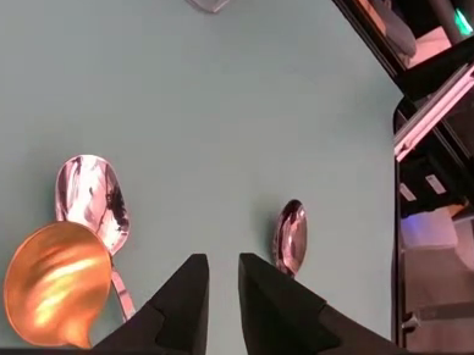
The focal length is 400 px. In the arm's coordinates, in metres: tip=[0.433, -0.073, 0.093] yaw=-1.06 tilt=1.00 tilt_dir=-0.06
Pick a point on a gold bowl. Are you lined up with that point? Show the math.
Gold bowl: at (59, 283)
Going straight down, the gripper lands at: (91, 307)
Error right in the picture ~ -0.017 m
Error up in the picture ~ 0.006 m
Picture right, in the arm's axes = (cos(yaw), sin(yaw)) = (cos(-1.06), sin(-1.06)) = (0.489, -0.872)
Picture up, in the arm's axes = (-sin(yaw), cos(yaw)) = (0.872, 0.489)
Move = error right * picture right + error up * picture up = -0.017 * (0.489, -0.872) + 0.006 * (0.872, 0.489) = (-0.003, 0.018) m
Target = tip + move = (0.433, -0.073) + (-0.003, 0.018) = (0.430, -0.055) m
Distance to move = sqrt((-0.003)**2 + 0.018**2) = 0.018 m
Lined up (within 0.02 m)? 0.018 < 0.02, so yes
